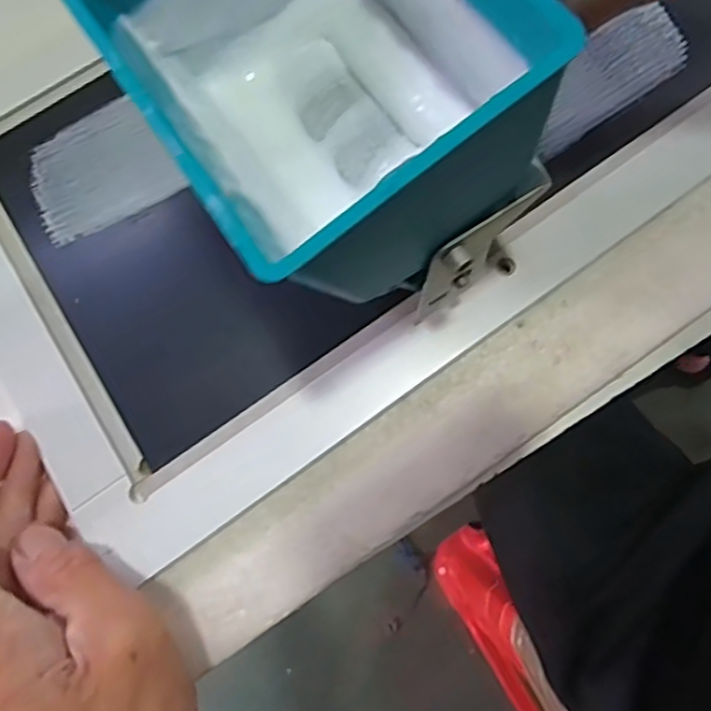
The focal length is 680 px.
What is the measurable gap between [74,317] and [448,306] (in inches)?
6.74

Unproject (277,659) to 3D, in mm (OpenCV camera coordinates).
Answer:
(-112, 438, 1076)

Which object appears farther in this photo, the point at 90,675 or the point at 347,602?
the point at 347,602

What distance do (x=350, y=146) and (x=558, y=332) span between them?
140 mm

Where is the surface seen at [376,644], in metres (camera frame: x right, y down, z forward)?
(0.035, 0.427, 1.094)

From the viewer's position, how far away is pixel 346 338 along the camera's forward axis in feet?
0.99

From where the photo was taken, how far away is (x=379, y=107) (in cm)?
21.9

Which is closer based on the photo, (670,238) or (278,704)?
(670,238)

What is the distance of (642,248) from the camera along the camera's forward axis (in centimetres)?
31.3

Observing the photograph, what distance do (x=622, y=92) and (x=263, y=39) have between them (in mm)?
186

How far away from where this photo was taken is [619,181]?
31.3 centimetres

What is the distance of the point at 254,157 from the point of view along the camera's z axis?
8.83 inches

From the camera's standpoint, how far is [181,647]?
29.8 centimetres

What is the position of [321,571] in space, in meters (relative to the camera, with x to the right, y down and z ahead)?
(-0.014, 0.089, 0.302)

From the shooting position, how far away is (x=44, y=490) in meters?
0.30

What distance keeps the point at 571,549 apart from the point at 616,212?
275 millimetres

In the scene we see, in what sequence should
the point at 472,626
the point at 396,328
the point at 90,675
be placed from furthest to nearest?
the point at 472,626 → the point at 396,328 → the point at 90,675

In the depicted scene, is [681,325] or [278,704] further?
[278,704]

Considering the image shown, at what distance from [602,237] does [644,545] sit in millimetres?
266

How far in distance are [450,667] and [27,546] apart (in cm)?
93.3

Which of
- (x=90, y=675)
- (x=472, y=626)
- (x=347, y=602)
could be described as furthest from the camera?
(x=347, y=602)

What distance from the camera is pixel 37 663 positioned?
23.5 centimetres

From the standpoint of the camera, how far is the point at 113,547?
0.29 metres
